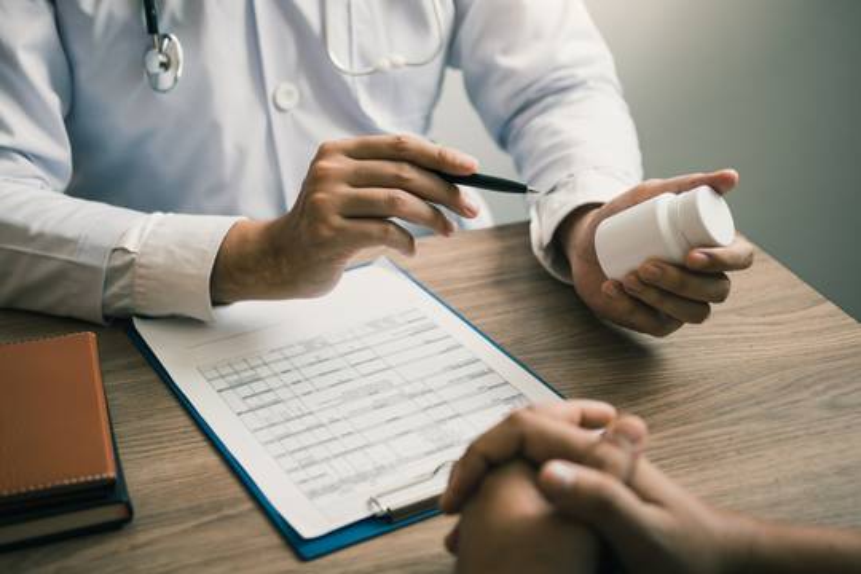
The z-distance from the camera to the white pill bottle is 907 millimetres.
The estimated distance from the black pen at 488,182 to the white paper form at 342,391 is 173 millimetres.
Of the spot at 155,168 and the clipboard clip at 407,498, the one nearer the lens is the clipboard clip at 407,498.
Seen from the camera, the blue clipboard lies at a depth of 832 millimetres.
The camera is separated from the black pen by 947 millimetres.
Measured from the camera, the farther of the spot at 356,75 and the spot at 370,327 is the spot at 356,75.
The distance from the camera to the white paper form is 918 millimetres.
